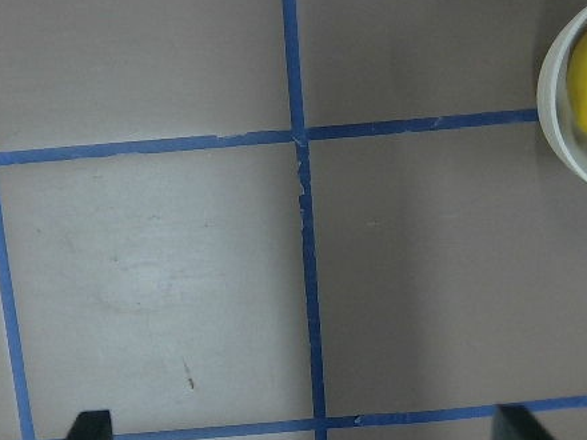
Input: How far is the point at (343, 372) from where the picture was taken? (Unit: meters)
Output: About 0.51 m.
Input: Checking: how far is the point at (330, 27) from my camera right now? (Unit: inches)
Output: About 18 in.
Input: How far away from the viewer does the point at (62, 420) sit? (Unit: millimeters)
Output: About 502 mm.
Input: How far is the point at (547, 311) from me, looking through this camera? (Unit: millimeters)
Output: About 513 mm.
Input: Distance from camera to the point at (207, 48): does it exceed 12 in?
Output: Yes.
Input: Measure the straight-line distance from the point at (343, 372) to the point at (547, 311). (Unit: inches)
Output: About 7 in.
